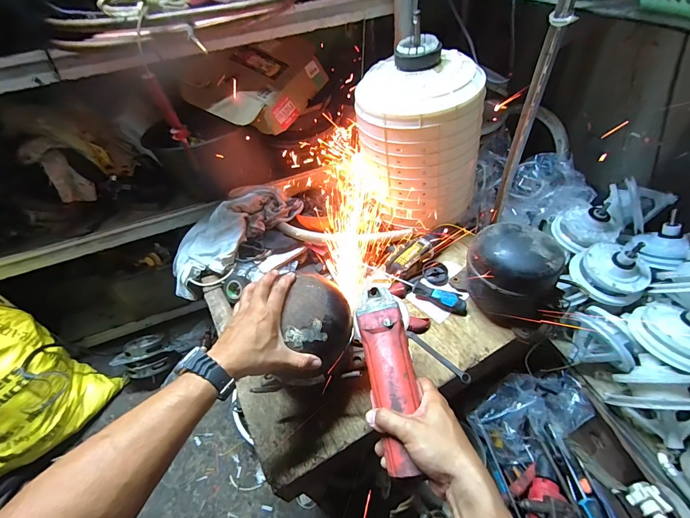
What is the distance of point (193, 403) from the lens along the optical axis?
37.6cm

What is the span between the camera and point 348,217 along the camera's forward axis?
809 mm

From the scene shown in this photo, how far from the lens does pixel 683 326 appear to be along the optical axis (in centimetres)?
59.8

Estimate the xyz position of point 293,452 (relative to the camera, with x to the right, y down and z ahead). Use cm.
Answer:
(-8.4, 31.5, 54.3)

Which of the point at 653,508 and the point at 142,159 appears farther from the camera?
the point at 142,159

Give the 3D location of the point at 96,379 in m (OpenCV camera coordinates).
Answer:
(-0.712, 0.344, 0.954)

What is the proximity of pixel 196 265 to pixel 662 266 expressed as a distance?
39.86 inches

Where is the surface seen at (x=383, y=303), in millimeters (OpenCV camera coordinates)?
(56, 64, 482)

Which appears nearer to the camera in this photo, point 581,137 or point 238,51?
point 238,51

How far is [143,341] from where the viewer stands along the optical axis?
978 millimetres

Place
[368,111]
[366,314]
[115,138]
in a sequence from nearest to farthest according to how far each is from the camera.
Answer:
[366,314] < [368,111] < [115,138]

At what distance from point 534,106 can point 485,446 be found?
664 millimetres

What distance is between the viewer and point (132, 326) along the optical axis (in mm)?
1070

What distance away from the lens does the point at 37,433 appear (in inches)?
31.72

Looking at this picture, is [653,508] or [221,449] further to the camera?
[221,449]

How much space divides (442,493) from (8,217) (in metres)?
1.035

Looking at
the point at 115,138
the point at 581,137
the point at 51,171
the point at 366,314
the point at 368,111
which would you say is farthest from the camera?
the point at 581,137

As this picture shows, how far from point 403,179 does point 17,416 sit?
41.00 inches

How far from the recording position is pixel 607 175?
98.7 cm

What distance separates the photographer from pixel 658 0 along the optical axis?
1.481 feet

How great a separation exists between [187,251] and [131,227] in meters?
0.195

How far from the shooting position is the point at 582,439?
68.1 cm

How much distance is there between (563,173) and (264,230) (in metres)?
0.837
